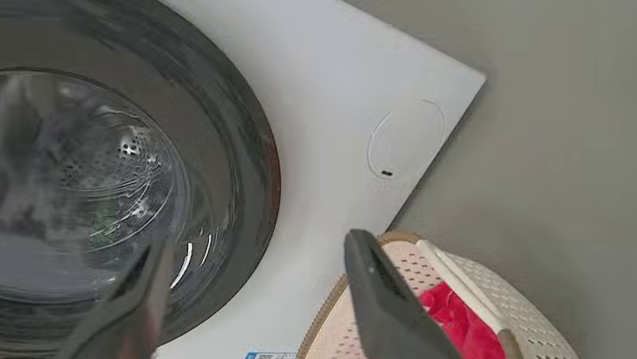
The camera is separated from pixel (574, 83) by 0.492 metres.
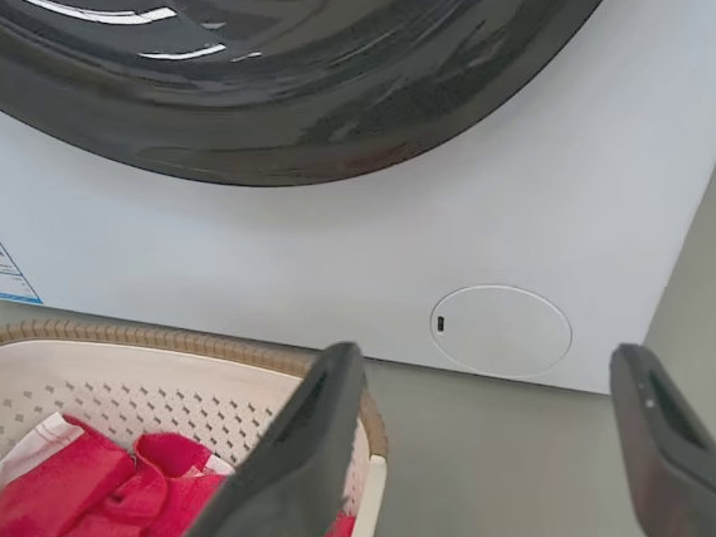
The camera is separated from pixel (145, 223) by 0.497 metres.
